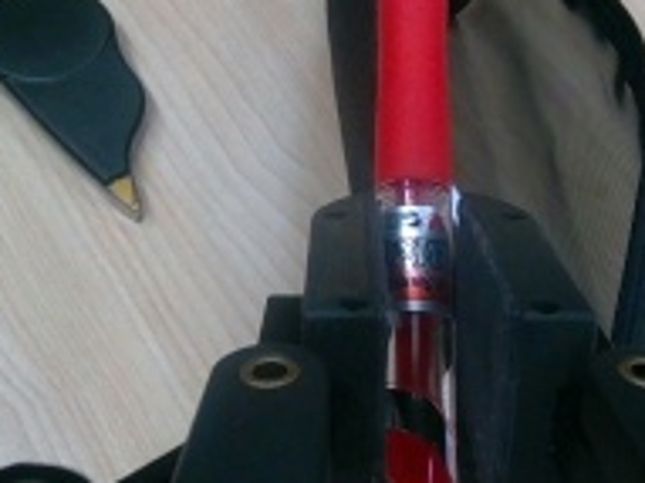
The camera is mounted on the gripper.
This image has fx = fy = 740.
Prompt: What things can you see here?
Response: A red pen-like tube between black gripper jaws, a dark object with a pointed gold tip, and a dark-edged greyish item on a pale wood-grain surface.

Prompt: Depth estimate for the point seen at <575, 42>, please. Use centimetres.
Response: 23.1 cm.

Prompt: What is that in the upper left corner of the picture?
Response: A dark object with a pointed gold tip

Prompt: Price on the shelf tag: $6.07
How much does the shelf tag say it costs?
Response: $6.07

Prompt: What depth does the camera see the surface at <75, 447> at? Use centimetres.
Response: 21.3 cm.

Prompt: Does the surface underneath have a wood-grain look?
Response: Yes, it does.

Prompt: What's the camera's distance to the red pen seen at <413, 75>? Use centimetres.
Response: 13.3 cm.

